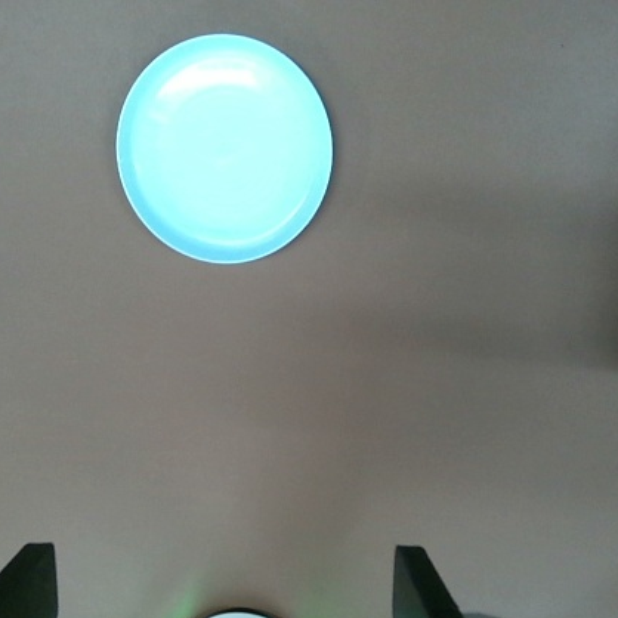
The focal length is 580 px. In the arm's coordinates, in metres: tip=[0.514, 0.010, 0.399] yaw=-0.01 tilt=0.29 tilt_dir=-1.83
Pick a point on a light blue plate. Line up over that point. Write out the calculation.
Light blue plate: at (223, 129)
Spot straight below the gripper: (278, 273)
Error right in the picture ≈ -0.045 m
Error up in the picture ≈ 0.129 m
Picture right, in the arm's axes = (cos(yaw), sin(yaw)) = (cos(-0.01), sin(-0.01)) = (1.000, -0.010)
Picture up, in the arm's axes = (-sin(yaw), cos(yaw)) = (0.010, 1.000)
Move = error right * picture right + error up * picture up = -0.045 * (1.000, -0.010) + 0.129 * (0.010, 1.000) = (-0.044, 0.129) m
Goal = tip + move = (0.514, 0.010) + (-0.044, 0.129) = (0.470, 0.139) m
Length of the move = sqrt((-0.044)^2 + 0.129^2) = 0.136 m
Lined up to begin with (within 0.02 m)? 0.136 >= 0.02, so no
